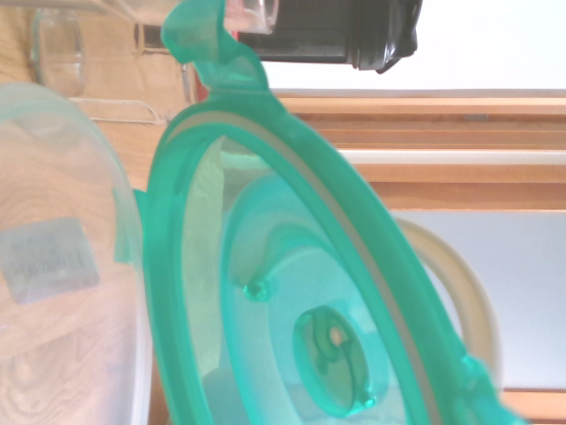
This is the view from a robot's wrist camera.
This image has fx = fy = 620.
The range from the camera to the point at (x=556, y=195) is 218 cm.
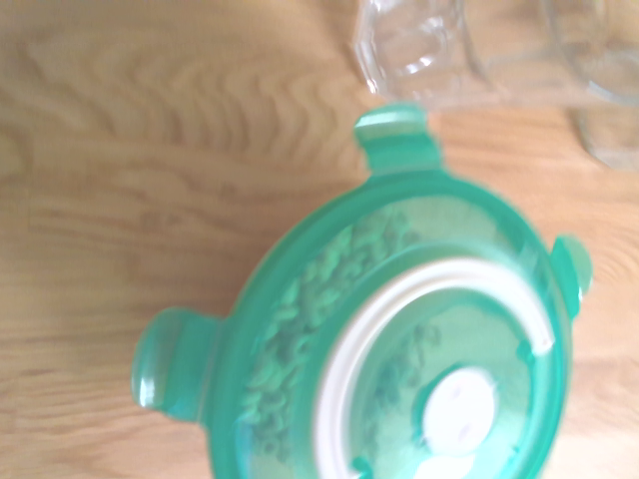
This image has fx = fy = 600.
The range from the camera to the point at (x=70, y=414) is 27 cm.
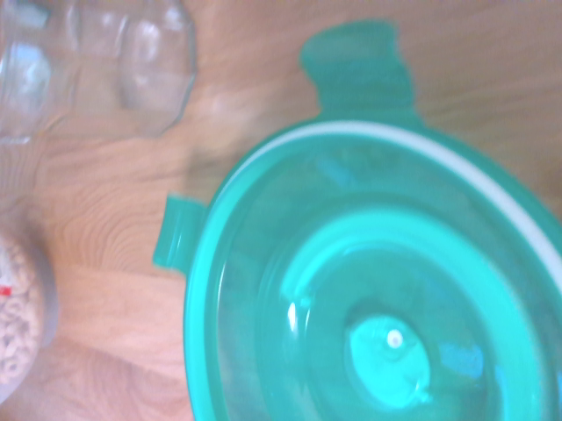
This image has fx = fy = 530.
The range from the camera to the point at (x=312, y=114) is 18 cm.
